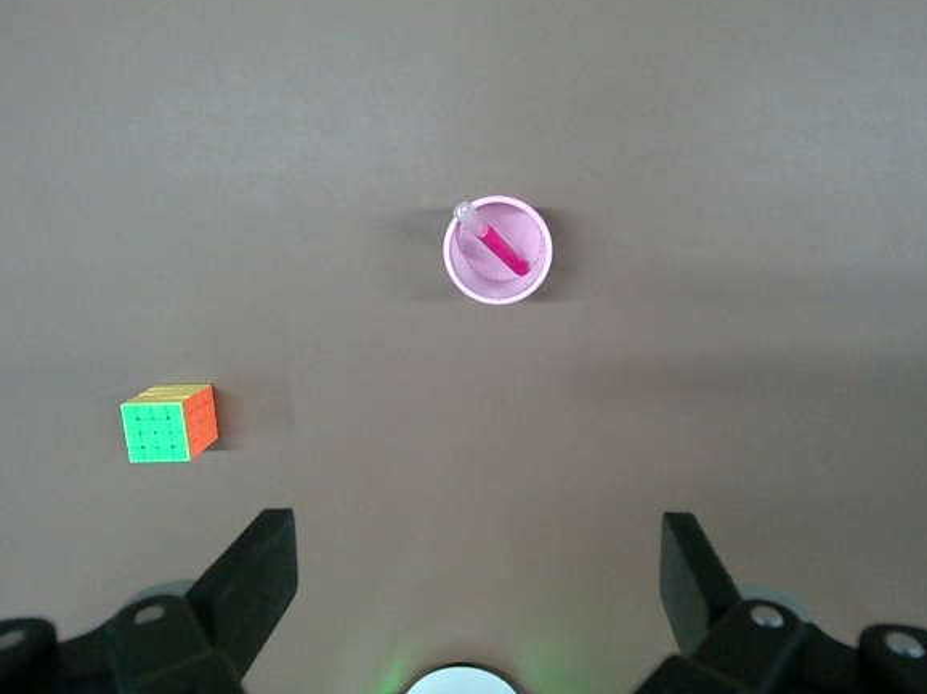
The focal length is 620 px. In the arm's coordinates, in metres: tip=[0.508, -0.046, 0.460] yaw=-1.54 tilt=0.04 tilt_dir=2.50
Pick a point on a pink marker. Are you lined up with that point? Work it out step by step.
Pink marker: at (465, 212)
Spot straight below the gripper: (519, 323)
Gap right in the image ≈ -0.038 m
Gap up in the image ≈ 0.105 m
Image right, in the arm's axes = (cos(yaw), sin(yaw)) = (cos(-1.54), sin(-1.54)) = (0.031, -1.000)
Image up, in the arm's axes = (-sin(yaw), cos(yaw)) = (1.000, 0.031)
Move = gap right · image right + gap up · image up = -0.038 · (0.031, -1.000) + 0.105 · (1.000, 0.031) = (0.104, 0.041) m
New position = tip + move = (0.508, -0.046) + (0.104, 0.041) = (0.612, -0.005) m
Length of the move = √(0.104² + 0.041²) = 0.112 m
Lined up (within 0.02 m)? 0.112 ≥ 0.02, so no
